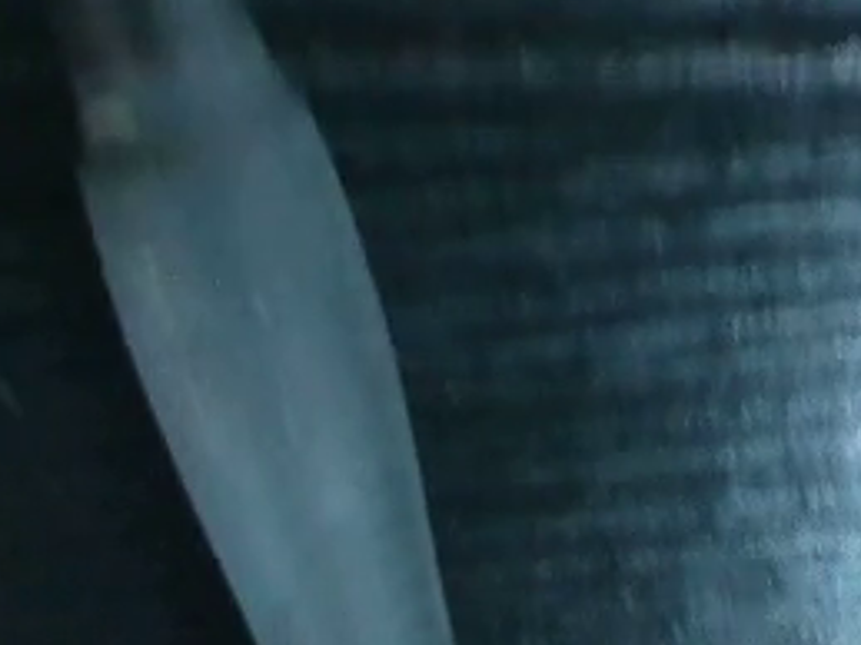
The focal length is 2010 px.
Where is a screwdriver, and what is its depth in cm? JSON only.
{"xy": [237, 274], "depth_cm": 16.5}
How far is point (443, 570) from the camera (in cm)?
19.2
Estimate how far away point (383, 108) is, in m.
0.179
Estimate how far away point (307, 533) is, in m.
0.174
